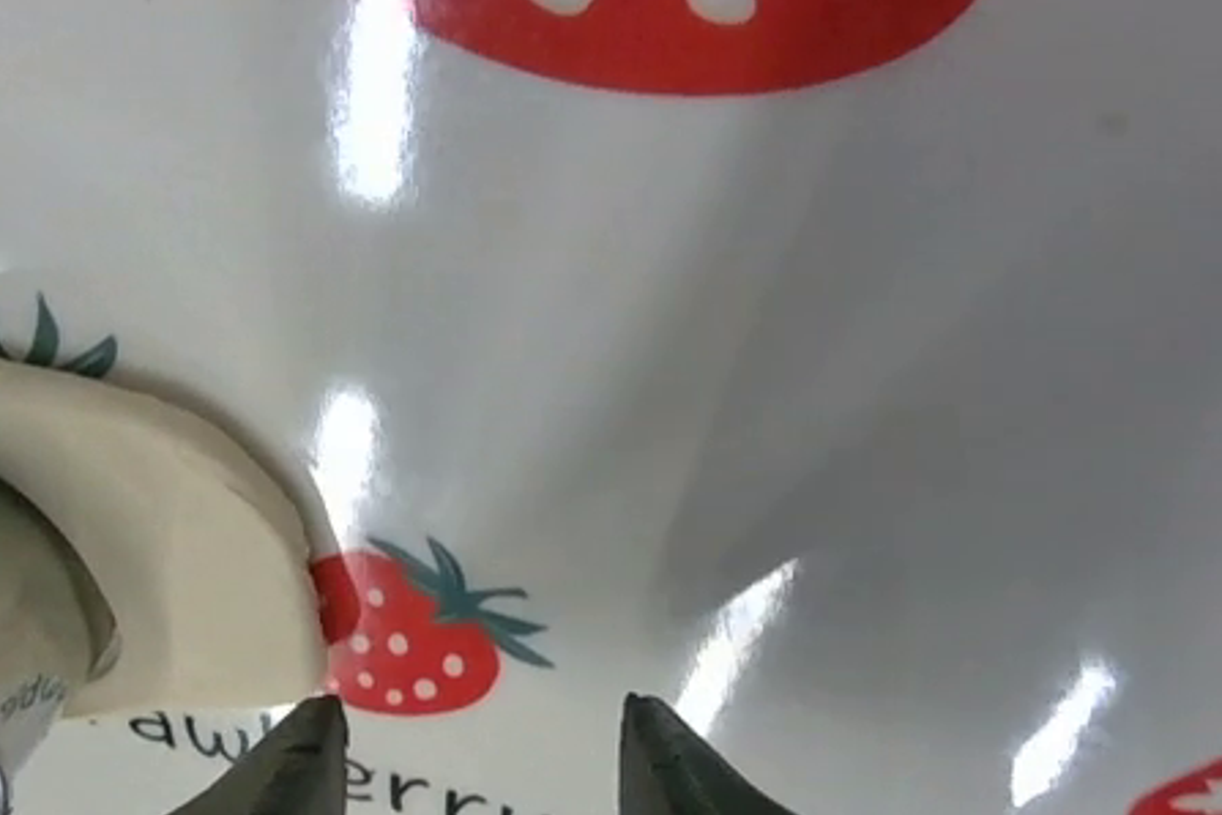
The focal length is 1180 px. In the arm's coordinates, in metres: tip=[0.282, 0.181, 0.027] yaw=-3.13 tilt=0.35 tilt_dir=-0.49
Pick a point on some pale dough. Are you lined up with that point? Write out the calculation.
Pale dough: at (173, 518)
Going straight down, the gripper lands at: (525, 628)
Error right in the image ~ -0.050 m
Error up in the image ~ 0.011 m
Image right, in the arm's axes = (cos(yaw), sin(yaw)) = (cos(-3.13), sin(-3.13)) = (-1.000, -0.012)
Image up, in the arm's axes = (-sin(yaw), cos(yaw)) = (0.012, -1.000)
Move = error right * image right + error up * image up = -0.050 * (-1.000, -0.012) + 0.011 * (0.012, -1.000) = (0.050, -0.010) m
New position = tip + move = (0.282, 0.181) + (0.050, -0.010) = (0.332, 0.171) m
Distance to move = sqrt(0.050**2 + (-0.010)**2) = 0.051 m
Lined up (within 0.02 m)? 0.051 >= 0.02, so no
